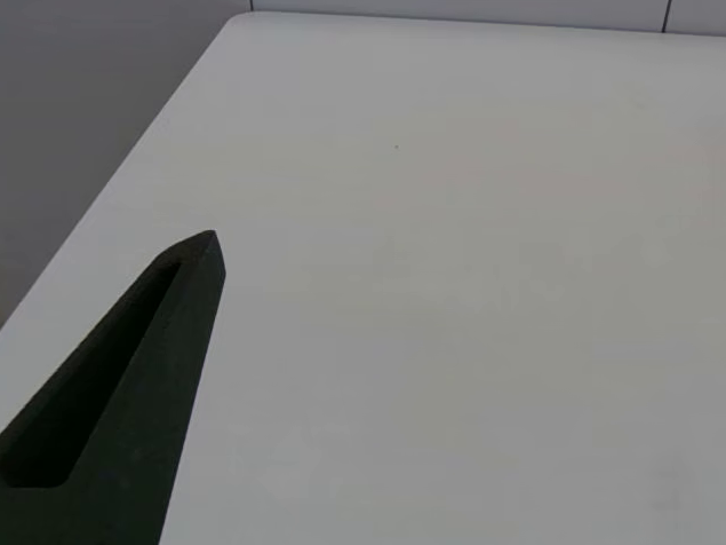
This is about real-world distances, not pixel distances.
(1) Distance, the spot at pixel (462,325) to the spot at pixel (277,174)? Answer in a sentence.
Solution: My estimate is 187 millimetres.
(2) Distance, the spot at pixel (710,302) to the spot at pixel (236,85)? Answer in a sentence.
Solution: My estimate is 406 millimetres.
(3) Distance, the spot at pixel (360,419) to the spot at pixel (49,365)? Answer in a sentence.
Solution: My estimate is 158 millimetres.
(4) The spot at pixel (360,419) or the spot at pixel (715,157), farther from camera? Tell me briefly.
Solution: the spot at pixel (715,157)
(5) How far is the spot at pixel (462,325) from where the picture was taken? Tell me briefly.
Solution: Somewhere near 399 millimetres.
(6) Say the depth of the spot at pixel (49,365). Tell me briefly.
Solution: 386 millimetres, roughly.
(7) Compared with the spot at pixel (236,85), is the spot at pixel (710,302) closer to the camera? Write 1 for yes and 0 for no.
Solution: 1
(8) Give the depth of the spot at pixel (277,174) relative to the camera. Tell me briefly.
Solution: Somewhere near 516 millimetres.
